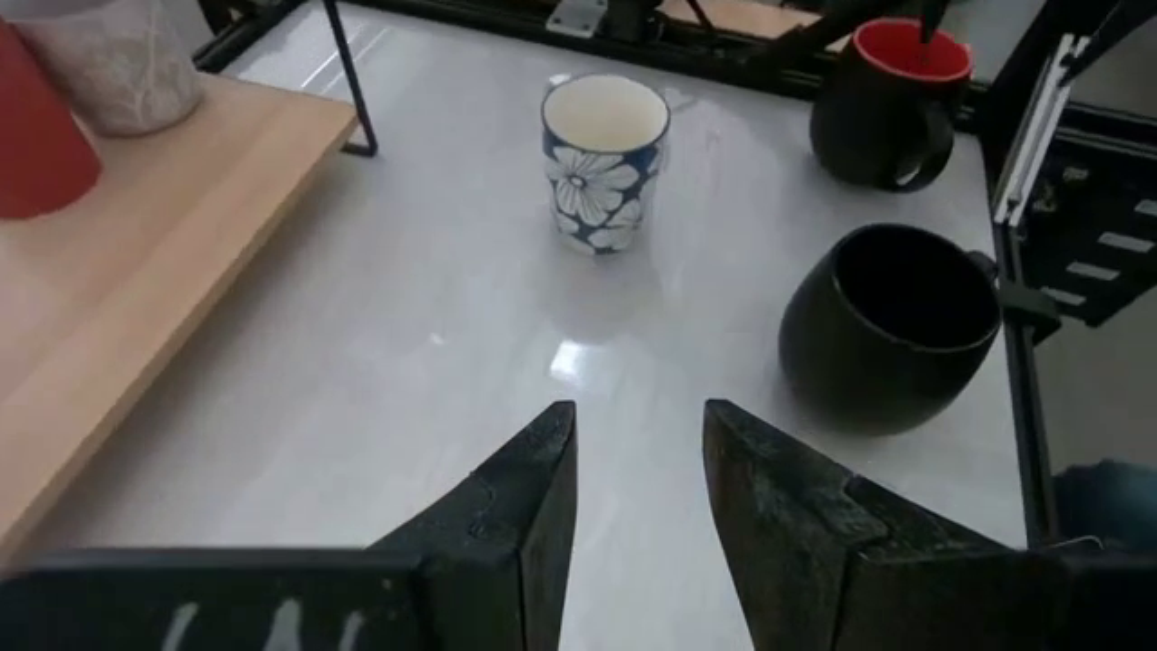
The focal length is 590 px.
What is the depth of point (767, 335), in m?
0.41
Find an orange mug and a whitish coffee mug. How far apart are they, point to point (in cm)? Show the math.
Orange mug: at (49, 163), depth ≈ 37.3 cm
Whitish coffee mug: at (604, 114), depth ≈ 38.3 cm
Gap across the image ≈ 36.0 cm
Depth gap = 38.3 − 37.3 = 1.0 cm
Straight-line distance = √(gap across the image² + depth gap²) = √(36.0² + 1.0²) = 36.0 cm
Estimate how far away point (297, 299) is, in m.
0.42
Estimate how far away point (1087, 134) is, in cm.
53.3
